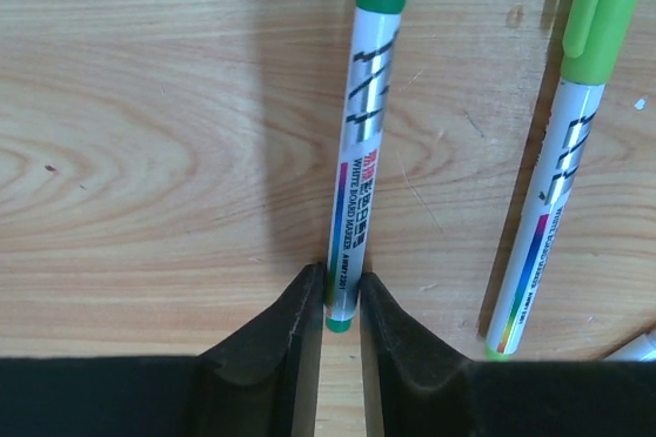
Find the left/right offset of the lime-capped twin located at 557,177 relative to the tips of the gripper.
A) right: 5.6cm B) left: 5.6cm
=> A
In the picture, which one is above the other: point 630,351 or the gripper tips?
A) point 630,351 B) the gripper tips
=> B
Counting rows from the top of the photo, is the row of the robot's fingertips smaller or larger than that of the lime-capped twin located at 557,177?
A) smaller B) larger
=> B
